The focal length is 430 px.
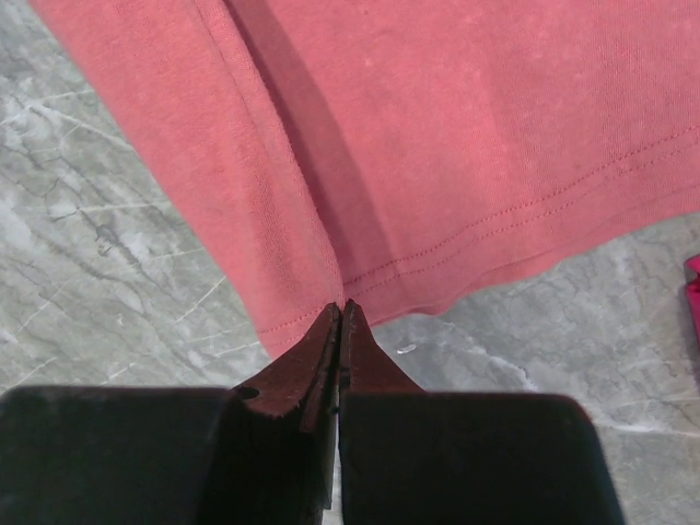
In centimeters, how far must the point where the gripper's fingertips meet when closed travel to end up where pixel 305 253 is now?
2.8

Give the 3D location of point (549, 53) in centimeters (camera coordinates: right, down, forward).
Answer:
(6.3, -6.8, 14.1)

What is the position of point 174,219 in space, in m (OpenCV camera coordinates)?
(-0.072, -0.016, 0.167)

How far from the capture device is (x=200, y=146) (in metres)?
0.149

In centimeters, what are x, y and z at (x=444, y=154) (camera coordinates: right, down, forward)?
(3.1, -3.8, 15.7)

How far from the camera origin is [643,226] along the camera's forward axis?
0.557ft

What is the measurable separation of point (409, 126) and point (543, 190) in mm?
56

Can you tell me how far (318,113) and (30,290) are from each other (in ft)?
0.468

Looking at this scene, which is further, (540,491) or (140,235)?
(140,235)

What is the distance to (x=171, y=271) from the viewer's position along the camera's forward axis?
176 millimetres

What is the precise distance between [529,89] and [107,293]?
0.600ft

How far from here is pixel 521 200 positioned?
0.532 ft

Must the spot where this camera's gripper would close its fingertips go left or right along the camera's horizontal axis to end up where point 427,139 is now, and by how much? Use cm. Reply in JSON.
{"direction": "right", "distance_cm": 3.0}

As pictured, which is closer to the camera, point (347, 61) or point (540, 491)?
point (540, 491)

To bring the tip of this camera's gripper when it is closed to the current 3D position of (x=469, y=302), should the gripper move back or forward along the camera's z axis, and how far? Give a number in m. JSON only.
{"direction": "forward", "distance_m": 0.035}

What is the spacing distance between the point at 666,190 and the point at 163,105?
0.606 ft

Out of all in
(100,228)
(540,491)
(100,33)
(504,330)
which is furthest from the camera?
(504,330)

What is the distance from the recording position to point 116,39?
5.34 inches

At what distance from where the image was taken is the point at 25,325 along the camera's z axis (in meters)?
0.186

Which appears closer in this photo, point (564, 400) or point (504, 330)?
point (564, 400)

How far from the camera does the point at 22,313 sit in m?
0.184

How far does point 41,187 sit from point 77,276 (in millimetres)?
38

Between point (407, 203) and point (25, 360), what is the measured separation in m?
0.185

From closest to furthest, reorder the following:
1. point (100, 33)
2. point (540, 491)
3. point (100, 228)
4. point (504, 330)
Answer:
point (540, 491) < point (100, 33) < point (100, 228) < point (504, 330)

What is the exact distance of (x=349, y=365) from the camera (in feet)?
0.296

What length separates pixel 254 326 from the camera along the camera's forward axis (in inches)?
7.16

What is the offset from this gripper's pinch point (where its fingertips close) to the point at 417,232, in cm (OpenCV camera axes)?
(2.8, -2.9, 1.9)
